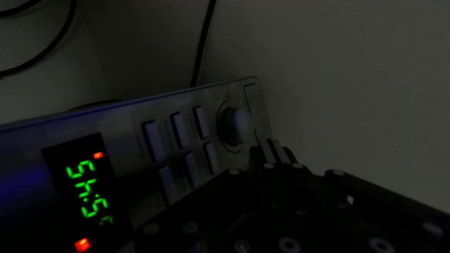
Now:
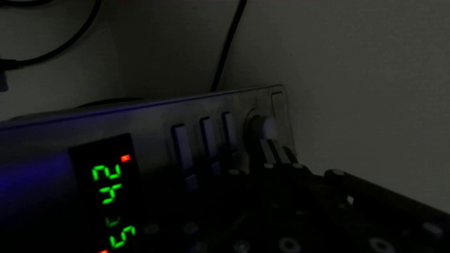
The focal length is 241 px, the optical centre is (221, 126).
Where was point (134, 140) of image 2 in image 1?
[104, 138]
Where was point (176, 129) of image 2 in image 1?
[147, 125]
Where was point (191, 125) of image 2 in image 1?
[162, 121]
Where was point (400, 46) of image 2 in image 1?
[359, 33]
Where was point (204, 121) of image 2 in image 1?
[175, 116]
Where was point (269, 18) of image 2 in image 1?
[239, 13]
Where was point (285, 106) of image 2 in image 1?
[260, 97]
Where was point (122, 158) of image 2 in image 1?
[94, 155]
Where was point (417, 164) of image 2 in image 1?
[382, 142]
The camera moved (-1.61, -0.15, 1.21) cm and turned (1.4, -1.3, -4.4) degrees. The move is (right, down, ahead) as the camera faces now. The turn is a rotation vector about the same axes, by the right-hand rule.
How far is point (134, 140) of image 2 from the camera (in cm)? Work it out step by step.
Same point in image 1: (104, 138)
Lens distortion: small
Corrected for the turn = (104, 138) rotated by (-1.4, 1.3, 4.4) degrees = (110, 135)
Shift in x = 110 − 134 = -24 px
Pixels from centre = 110 − 221 = -111 px
Depth = (focal length × move right − pixels from centre × move ahead) ÷ shift = (241 × (-1.61) − (-111) × 1.21) ÷ (-24) = (-388.01 − (-134.31)) ÷ (-24) = -253.7 ÷ (-24) = 10.6 cm
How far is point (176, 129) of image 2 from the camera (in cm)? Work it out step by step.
Same point in image 1: (147, 125)
Lens distortion: small
Corrected for the turn = (147, 125) rotated by (-1.4, 1.3, 4.4) degrees = (153, 125)
Shift in x = 153 − 176 = -23 px
Pixels from centre = 153 − 221 = -68 px
Depth = (focal length × move right − pixels from centre × move ahead) ÷ shift = (241 × (-1.61) − (-68) × 1.21) ÷ (-23) = (-388.01 − (-82.28)) ÷ (-23) = -305.73 ÷ (-23) = 13.3 cm
